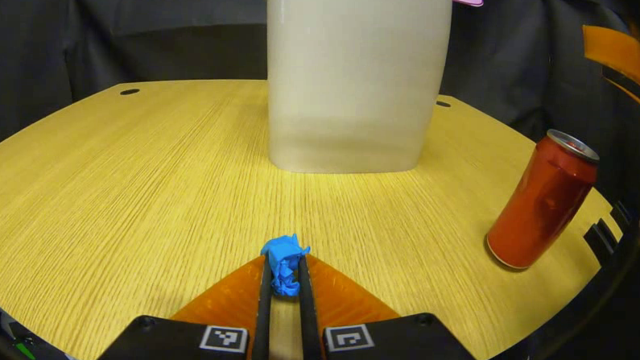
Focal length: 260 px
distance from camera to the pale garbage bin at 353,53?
8.0 inches
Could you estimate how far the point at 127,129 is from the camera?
12.2 inches
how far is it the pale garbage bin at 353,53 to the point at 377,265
7.8 inches
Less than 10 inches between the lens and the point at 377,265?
yes
